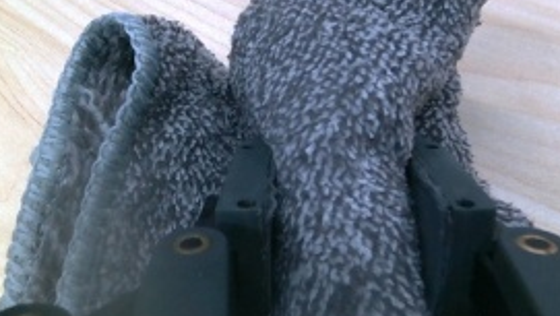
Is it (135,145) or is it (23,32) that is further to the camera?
(23,32)

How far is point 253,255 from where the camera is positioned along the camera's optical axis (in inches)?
2.95

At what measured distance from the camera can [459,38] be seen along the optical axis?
102mm

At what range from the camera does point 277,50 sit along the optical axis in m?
0.099

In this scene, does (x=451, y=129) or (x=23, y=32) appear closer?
(x=451, y=129)

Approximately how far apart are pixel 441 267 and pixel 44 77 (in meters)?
0.168

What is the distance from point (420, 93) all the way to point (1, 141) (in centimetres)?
15.3

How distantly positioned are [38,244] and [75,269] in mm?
15

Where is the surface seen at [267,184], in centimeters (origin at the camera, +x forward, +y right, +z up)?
(8.2, -0.2, -0.5)

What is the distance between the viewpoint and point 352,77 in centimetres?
8.8

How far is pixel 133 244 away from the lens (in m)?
0.108

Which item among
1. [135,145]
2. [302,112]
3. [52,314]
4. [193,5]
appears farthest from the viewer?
[193,5]

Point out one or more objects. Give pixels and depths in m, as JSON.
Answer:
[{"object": "grey terry cloth", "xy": [346, 135], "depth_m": 0.084}]

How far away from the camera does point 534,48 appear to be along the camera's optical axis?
14.0 centimetres

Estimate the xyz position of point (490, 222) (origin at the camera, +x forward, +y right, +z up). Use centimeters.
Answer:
(7.0, 3.4, -1.0)

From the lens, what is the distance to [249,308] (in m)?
0.078

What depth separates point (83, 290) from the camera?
10.6cm

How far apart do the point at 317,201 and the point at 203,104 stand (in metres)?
0.054
